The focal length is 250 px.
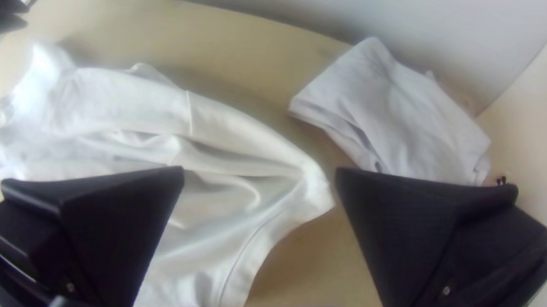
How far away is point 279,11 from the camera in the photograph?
0.536 metres

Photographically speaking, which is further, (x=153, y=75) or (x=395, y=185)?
(x=153, y=75)

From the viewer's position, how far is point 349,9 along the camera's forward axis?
474mm

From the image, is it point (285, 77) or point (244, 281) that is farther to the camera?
point (285, 77)

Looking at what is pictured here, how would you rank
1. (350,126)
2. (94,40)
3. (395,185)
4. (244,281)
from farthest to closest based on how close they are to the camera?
1. (94,40)
2. (350,126)
3. (244,281)
4. (395,185)

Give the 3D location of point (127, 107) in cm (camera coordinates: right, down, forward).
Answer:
(-16.5, -4.7, 23.7)

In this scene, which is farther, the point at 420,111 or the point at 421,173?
the point at 420,111

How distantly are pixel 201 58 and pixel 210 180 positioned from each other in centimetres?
18.3

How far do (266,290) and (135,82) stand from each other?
27.9 centimetres

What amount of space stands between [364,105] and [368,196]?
0.205m

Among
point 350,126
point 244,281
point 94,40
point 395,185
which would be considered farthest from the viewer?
point 94,40

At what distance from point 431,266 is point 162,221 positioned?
0.095 meters

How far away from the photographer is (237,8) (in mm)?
562

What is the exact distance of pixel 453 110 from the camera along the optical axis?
0.884 feet

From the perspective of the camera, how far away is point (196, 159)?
24.1 cm

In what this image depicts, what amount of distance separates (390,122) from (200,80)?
0.252 metres

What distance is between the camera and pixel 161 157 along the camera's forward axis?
232 mm

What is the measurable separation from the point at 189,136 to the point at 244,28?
0.224 meters

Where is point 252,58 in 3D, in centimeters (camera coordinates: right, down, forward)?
(-3.1, -13.7, 33.6)

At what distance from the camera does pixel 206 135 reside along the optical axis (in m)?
0.244

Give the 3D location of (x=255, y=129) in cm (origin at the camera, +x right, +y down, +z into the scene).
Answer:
(-1.9, -2.5, 25.4)

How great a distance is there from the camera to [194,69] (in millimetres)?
320

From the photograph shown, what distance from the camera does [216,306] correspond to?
0.718 ft
